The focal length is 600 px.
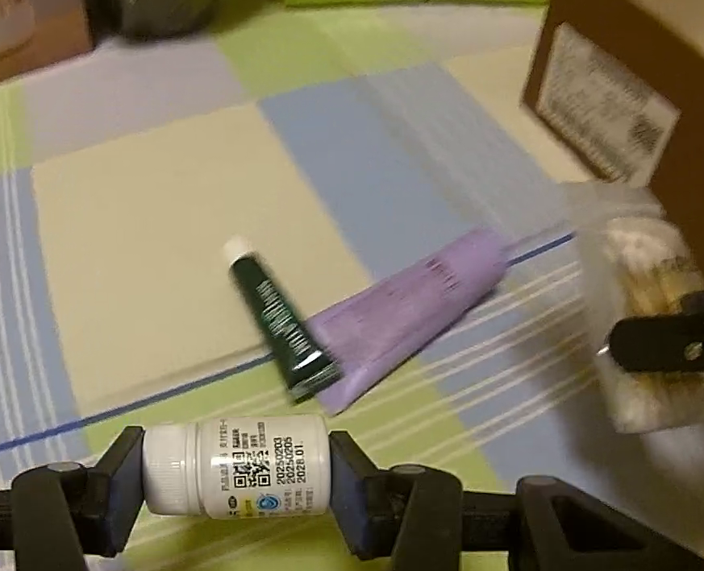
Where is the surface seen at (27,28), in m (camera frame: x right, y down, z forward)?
(-0.204, -0.172, 0.325)

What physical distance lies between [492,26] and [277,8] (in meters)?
0.176

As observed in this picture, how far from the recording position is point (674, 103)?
27.4 cm

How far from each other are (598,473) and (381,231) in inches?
6.08

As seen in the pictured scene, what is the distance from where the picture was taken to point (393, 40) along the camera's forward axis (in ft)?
1.374

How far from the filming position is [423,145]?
1.132 feet

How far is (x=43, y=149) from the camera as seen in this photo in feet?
1.003

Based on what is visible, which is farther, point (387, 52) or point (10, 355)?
point (387, 52)

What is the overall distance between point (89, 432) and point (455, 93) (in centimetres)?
30.5

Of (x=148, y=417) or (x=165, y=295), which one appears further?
(x=165, y=295)

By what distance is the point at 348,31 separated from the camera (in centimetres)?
41.9

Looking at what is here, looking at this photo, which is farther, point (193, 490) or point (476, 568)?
point (476, 568)

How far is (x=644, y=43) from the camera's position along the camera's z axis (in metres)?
0.275

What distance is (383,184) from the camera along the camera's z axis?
1.049 ft

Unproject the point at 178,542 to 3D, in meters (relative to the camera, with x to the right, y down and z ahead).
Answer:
(-0.059, 0.092, 0.193)

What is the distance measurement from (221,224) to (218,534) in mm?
150

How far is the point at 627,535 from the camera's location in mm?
77
